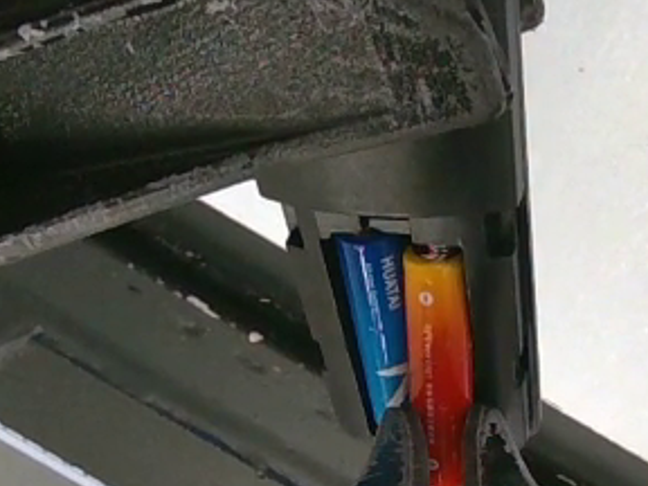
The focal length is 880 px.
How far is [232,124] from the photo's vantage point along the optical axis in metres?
0.11

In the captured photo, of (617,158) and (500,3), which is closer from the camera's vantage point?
(500,3)

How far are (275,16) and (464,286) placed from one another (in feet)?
0.17

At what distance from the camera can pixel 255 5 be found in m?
0.10

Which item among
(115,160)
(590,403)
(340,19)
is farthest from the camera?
(590,403)

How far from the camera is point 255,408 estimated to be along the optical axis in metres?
0.38

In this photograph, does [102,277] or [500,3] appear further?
[102,277]

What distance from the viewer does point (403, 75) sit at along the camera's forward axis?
102 millimetres

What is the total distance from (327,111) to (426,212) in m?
0.02

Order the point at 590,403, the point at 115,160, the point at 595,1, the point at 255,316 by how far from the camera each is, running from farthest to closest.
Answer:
the point at 255,316 → the point at 590,403 → the point at 595,1 → the point at 115,160

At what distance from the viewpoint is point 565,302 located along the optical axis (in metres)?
0.32

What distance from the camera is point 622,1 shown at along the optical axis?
272 mm

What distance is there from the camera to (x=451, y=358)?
0.446 feet

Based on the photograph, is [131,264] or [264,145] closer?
[264,145]

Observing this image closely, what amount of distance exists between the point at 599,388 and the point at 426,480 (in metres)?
0.24

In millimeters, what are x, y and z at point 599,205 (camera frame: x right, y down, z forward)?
(95, -13, 298)

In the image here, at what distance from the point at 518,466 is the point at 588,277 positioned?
0.704ft

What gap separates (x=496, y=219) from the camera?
0.12 meters

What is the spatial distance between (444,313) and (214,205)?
0.23 meters

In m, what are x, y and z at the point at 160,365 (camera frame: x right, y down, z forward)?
(-0.069, 0.053, 0.390)

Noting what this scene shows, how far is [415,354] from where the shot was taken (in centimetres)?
13.8

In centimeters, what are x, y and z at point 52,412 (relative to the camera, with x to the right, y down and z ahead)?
(-12.3, 7.9, 42.1)

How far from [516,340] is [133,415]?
29.8cm
